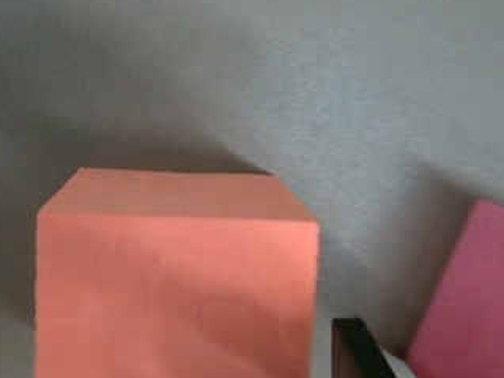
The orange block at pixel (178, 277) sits 0.04 m from the gripper's fingertips.
